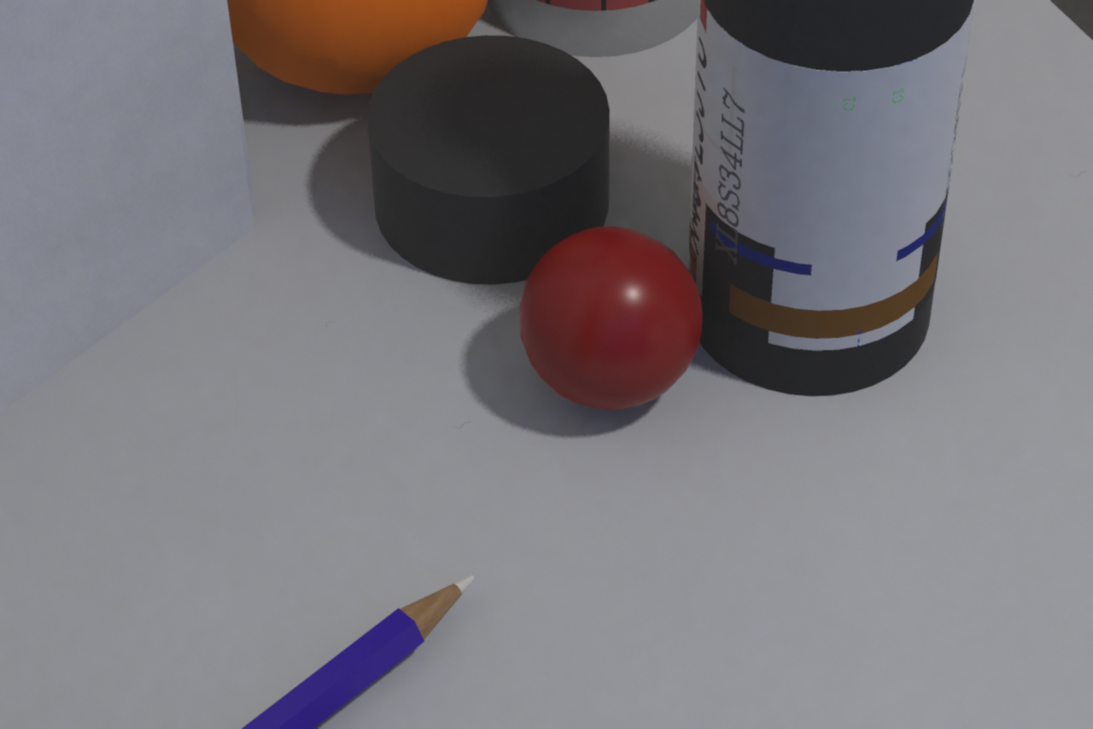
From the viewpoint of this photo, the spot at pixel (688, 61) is 25 inches away.
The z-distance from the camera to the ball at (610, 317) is 21 inches.
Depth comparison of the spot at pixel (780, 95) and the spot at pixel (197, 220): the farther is the spot at pixel (197, 220).
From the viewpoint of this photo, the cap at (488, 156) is 23 inches away.
